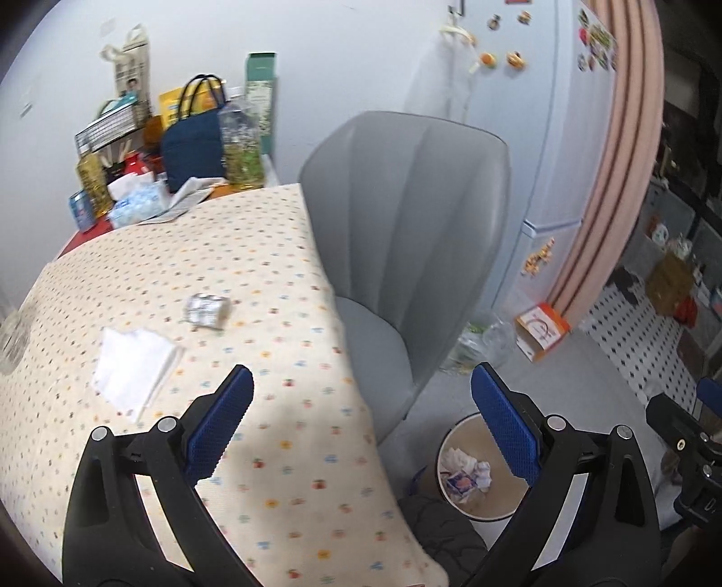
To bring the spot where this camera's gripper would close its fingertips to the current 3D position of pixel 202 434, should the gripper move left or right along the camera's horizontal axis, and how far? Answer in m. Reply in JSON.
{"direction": "left", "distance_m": 0.047}

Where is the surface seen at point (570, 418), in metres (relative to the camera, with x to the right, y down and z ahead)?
(0.888, 0.547, 0.827)

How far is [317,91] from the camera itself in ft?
2.595

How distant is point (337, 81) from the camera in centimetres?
78.4

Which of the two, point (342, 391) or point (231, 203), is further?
point (231, 203)

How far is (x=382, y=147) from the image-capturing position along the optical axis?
0.546m

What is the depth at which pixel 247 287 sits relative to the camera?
30.6cm

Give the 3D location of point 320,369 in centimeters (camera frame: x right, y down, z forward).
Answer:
(-3.5, 6.9, 23.1)

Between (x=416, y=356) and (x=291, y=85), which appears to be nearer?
(x=416, y=356)

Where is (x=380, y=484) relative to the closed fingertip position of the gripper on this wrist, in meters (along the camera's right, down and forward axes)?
(0.014, 0.104, 0.031)

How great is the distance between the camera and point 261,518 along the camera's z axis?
13.2 cm

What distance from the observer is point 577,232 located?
37.67 inches

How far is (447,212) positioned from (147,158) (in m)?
0.908

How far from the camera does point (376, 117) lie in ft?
1.804

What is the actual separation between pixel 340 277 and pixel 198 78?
2.173 feet

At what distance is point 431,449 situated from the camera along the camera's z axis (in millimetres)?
815

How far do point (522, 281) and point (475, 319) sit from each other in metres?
0.252

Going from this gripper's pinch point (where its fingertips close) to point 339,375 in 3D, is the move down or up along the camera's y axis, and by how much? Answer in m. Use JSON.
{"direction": "down", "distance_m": 0.039}

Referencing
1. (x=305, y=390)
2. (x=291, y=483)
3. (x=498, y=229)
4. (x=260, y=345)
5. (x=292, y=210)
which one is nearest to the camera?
(x=291, y=483)

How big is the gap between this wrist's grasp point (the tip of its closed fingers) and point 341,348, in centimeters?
13.2

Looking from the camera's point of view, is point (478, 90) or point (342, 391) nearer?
point (342, 391)

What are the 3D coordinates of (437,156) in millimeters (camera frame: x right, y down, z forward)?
(147, -254, 472)

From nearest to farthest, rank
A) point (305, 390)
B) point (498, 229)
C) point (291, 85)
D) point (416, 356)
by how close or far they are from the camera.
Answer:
point (305, 390)
point (498, 229)
point (416, 356)
point (291, 85)

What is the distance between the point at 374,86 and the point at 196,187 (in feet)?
2.424

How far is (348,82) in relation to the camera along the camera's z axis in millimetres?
797

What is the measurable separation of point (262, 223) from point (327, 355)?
10.80 inches

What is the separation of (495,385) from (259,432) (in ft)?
0.572
